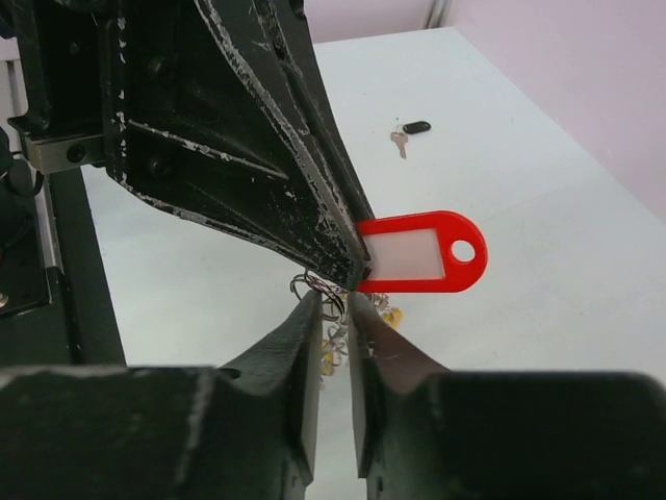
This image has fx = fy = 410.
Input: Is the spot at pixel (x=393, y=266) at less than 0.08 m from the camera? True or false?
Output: false
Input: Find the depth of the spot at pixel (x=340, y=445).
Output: approximately 0.357 m
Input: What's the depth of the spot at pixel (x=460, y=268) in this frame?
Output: approximately 0.106 m
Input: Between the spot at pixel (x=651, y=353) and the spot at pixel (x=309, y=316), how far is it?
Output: approximately 0.507 m
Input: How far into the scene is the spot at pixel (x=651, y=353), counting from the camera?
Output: approximately 0.454 m
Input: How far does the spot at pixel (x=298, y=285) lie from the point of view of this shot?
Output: approximately 0.437 m
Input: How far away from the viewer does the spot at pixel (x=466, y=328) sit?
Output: approximately 0.439 m
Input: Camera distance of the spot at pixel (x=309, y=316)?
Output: approximately 0.113 m
